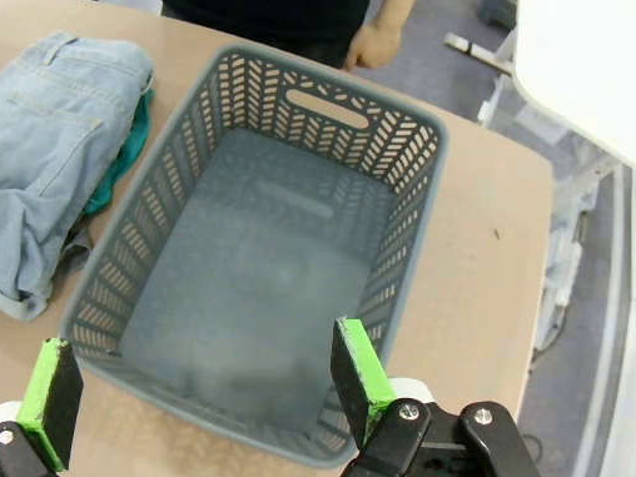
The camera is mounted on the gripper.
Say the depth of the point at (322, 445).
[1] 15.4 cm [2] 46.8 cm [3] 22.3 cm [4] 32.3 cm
4
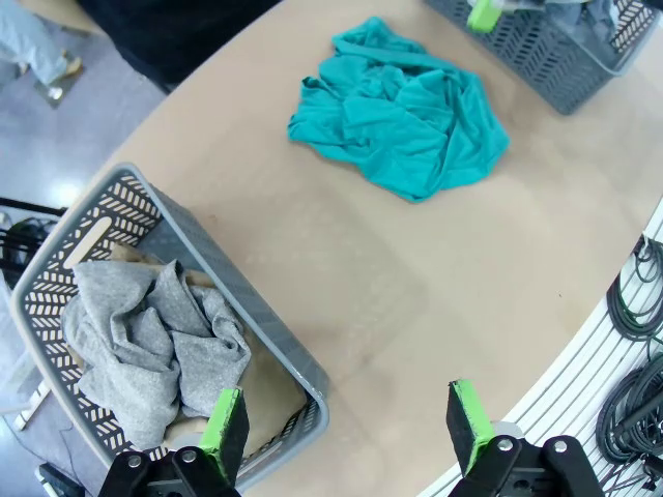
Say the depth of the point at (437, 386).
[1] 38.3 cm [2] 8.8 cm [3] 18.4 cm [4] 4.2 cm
1
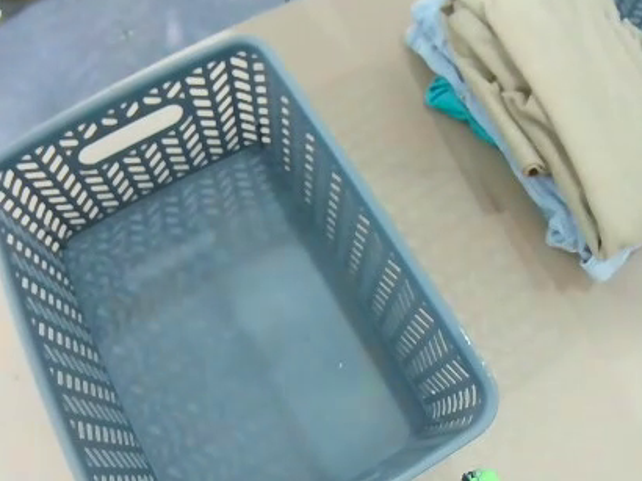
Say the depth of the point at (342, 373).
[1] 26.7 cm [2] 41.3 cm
2
